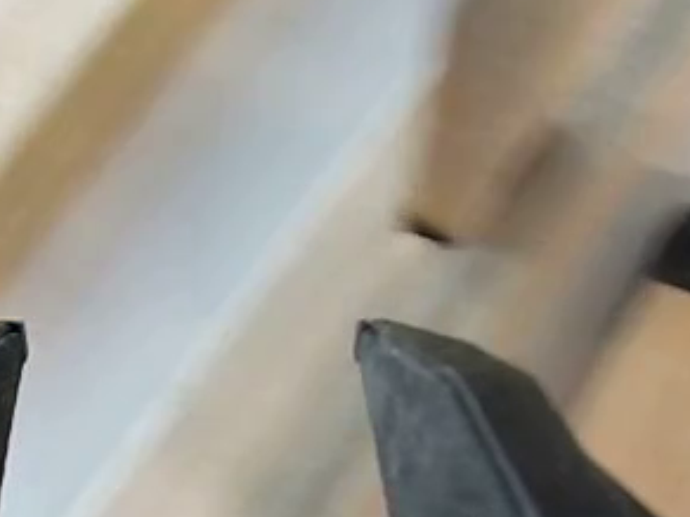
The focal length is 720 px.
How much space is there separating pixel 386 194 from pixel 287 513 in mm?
59

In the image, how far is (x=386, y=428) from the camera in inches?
3.74

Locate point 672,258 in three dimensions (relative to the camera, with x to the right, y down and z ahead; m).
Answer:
(0.051, 0.000, 0.128)

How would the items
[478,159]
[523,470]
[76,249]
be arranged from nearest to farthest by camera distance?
[523,470] → [478,159] → [76,249]

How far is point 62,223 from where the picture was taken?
5.46 inches

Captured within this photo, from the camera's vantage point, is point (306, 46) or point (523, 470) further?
point (306, 46)

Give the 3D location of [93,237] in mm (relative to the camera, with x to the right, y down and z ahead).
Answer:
(-50, -4, 137)

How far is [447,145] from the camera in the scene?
10.7 centimetres

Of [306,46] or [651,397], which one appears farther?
[306,46]

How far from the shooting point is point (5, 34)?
0.134m

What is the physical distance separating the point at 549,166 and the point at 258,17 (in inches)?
2.60

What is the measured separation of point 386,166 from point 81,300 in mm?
63

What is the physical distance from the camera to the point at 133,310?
0.430ft

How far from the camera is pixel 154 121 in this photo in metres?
0.146

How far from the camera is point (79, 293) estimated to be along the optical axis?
5.23 inches

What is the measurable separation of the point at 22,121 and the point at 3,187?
0.013m

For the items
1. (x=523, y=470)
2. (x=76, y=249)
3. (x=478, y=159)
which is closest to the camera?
(x=523, y=470)

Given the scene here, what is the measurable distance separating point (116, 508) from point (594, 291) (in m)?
0.087

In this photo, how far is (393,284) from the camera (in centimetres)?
12.8

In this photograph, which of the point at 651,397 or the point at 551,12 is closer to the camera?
the point at 551,12

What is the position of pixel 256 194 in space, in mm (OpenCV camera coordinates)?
(-17, -12, 138)

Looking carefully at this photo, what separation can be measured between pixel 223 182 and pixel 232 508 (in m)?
0.062

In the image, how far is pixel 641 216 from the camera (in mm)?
132
